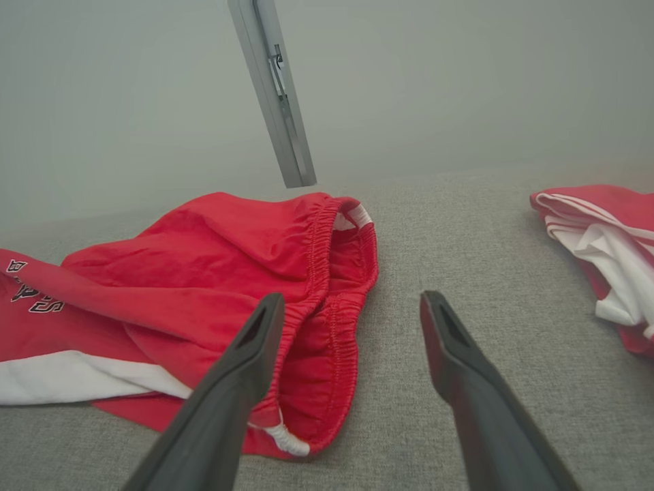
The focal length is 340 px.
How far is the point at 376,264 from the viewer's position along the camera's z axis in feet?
0.761

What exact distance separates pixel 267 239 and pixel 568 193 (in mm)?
223

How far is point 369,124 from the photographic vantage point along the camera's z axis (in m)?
0.650

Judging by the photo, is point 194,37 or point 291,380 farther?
point 194,37

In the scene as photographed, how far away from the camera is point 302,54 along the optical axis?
0.613 metres

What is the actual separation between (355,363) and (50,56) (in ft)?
2.896

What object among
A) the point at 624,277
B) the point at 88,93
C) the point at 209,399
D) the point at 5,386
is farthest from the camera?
the point at 88,93

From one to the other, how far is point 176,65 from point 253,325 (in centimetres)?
72.0

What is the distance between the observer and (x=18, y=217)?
3.157 feet

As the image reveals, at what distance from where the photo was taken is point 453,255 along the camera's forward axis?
0.249 metres

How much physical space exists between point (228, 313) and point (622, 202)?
27.5cm

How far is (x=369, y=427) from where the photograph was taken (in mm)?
158

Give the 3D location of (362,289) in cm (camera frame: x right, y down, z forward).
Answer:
(2.1, 2.6, 20.1)

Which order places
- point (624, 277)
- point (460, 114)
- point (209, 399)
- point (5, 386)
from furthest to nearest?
1. point (460, 114)
2. point (5, 386)
3. point (624, 277)
4. point (209, 399)

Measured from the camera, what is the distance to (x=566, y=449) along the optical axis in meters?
0.132

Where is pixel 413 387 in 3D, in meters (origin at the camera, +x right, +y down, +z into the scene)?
(0.045, 0.074, 0.169)

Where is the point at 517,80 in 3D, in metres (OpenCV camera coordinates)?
(0.318, -0.276, 0.558)

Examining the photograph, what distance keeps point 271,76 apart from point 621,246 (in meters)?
0.621

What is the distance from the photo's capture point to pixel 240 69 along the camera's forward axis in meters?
0.644

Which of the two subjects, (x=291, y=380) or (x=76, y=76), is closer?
(x=291, y=380)

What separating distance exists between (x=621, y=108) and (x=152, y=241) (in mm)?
723

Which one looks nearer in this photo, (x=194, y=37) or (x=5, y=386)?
(x=5, y=386)

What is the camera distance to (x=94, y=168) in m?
0.825
